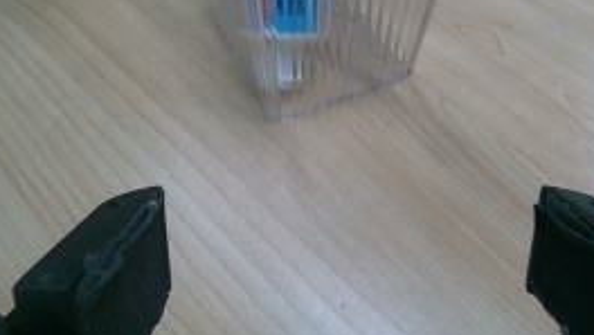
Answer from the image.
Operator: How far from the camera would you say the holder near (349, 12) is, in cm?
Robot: around 19.8 cm
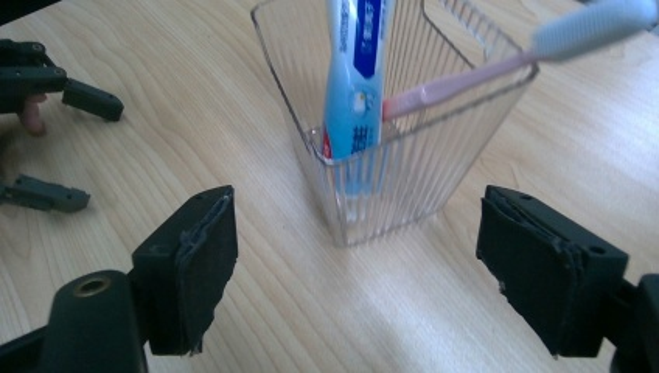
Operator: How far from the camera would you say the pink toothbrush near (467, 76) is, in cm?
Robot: around 14.6 cm
